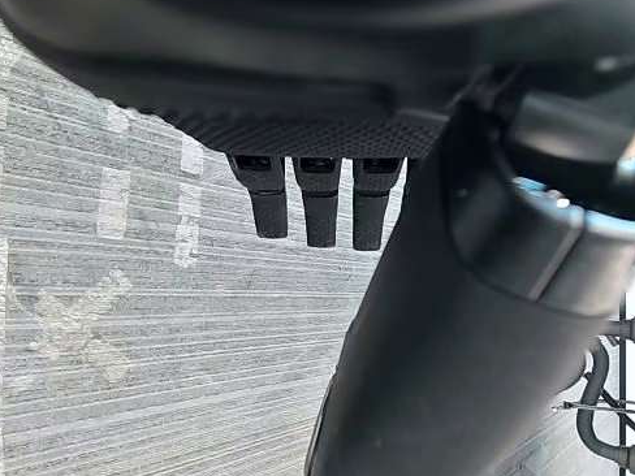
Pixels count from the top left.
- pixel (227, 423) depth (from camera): 736 mm
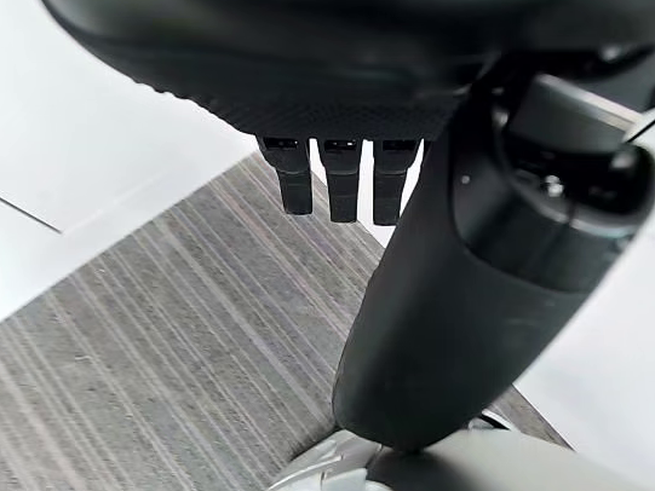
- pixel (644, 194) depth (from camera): 42 mm
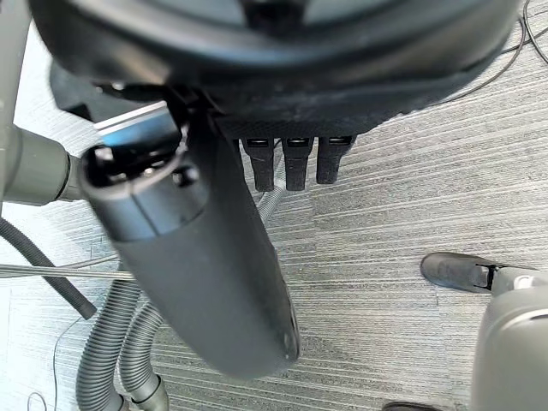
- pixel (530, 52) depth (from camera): 500 mm
